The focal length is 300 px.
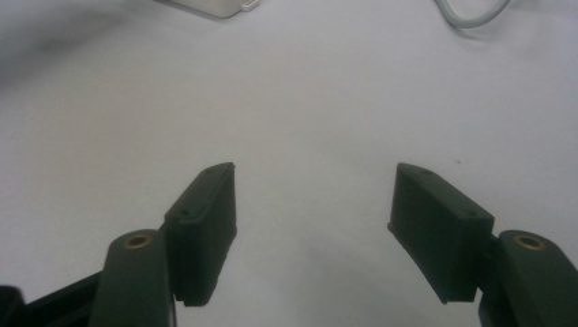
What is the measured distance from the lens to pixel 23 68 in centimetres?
29.2

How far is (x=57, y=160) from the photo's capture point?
0.21 metres

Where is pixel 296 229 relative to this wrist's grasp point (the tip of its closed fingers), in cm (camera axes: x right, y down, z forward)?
(-0.4, 3.0, 5.3)

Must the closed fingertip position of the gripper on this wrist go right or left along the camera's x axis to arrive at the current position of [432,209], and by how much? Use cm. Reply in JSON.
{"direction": "right", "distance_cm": 3.0}

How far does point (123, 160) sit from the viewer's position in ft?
0.68

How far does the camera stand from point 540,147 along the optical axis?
17.9cm

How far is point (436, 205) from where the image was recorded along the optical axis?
0.08m

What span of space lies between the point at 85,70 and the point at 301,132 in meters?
0.23

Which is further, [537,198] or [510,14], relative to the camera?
[510,14]

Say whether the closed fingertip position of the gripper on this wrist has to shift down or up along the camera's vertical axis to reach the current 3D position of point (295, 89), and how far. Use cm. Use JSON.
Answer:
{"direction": "up", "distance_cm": 6.4}

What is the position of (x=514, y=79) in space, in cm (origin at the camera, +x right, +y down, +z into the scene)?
(16.5, -6.1, 21.4)

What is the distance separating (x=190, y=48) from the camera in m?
0.28

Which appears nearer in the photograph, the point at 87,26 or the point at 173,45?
the point at 173,45

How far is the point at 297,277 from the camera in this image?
150 millimetres

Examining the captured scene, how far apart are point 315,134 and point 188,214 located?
0.472 feet

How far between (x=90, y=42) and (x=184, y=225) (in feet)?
1.10

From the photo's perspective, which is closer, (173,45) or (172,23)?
(173,45)

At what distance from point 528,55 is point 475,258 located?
23.6cm

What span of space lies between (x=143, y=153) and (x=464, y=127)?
22.0cm

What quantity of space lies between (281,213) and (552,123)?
183mm

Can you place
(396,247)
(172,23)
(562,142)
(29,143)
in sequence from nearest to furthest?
(396,247)
(562,142)
(29,143)
(172,23)

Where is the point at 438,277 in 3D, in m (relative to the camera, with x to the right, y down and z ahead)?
(0.039, 0.030, 0.077)

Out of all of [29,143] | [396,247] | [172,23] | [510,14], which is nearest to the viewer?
[396,247]

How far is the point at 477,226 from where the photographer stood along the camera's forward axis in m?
0.07

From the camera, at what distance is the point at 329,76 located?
23.7cm

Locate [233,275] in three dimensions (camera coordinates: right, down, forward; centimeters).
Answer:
(-2.8, 5.9, 15.4)

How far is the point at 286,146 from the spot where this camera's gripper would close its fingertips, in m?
0.09
